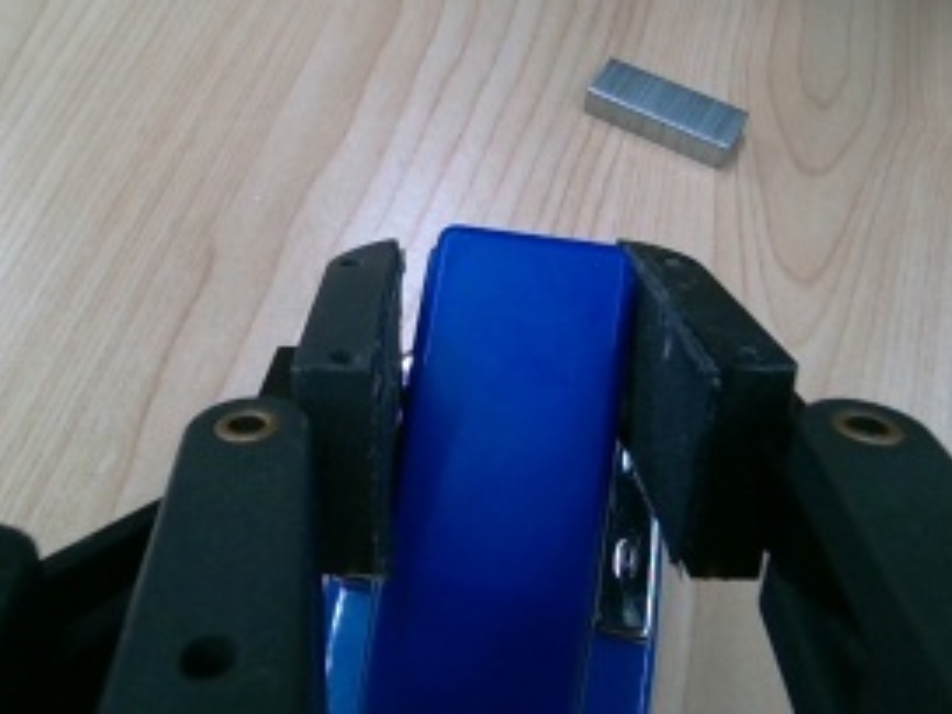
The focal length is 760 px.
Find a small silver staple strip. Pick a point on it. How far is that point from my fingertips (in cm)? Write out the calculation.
Where the fingertips would meet: pixel (495, 344), depth ≈ 11.4 cm
Small silver staple strip: pixel (649, 106), depth ≈ 17.8 cm
Ahead = object depth − fingertip depth = 17.8 − 11.4 = 6.4 cm
Right of the fingertips ≈ 4.2 cm
Down from the fingertips ≈ -5.2 cm
Total distance = √(ahead² + right² + down²) = √(6.4² + 4.2² + (-5.2)²) = 9.3 cm
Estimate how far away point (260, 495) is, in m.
0.062
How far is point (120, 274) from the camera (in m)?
0.178
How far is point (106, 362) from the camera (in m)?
0.168
